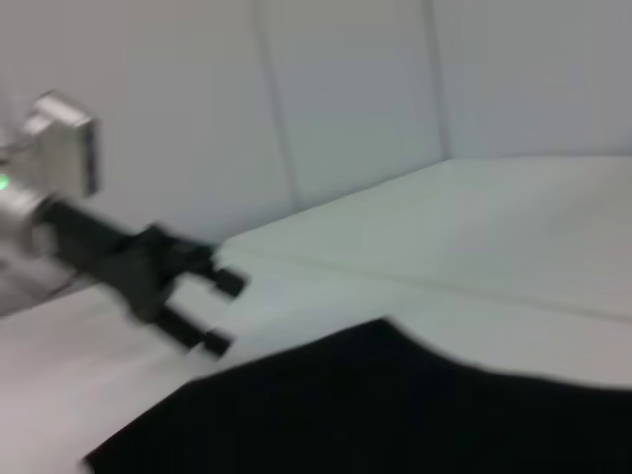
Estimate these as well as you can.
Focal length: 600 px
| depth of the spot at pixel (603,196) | 795 mm. |
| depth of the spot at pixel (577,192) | 842 mm. |
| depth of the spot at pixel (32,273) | 787 mm. |
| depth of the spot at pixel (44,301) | 800 mm. |
